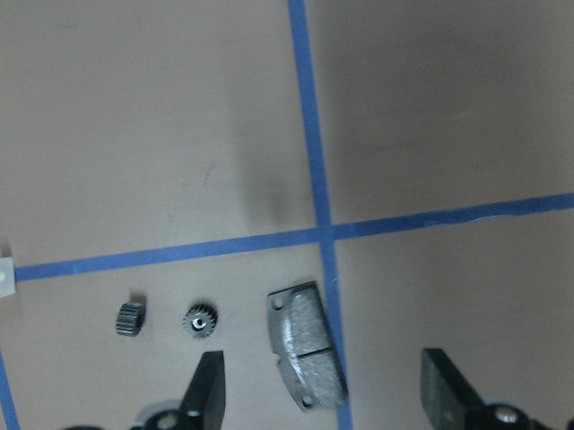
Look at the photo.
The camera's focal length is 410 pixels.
Input: Is the camera more than 8.7 in away from the surface at (x=56, y=415)? Answer yes or no.
Output: yes
Input: Has the surface at (x=465, y=57) got more than 5 in of space between it and the camera? Answer yes or no.
Output: yes
Input: What's the distance from my viewpoint to the surface at (x=532, y=411), in inches? Just the number.
Output: 11.6
Input: Camera-to-surface at (x=414, y=76) range, in inches? Just the number.
Output: 10.3
Input: What's the depth of the surface at (x=292, y=411) in this frame, in inches? Just the number.
Output: 11.8
Input: distance from camera to the surface at (x=322, y=387), in inches? Just the number.
Output: 11.1
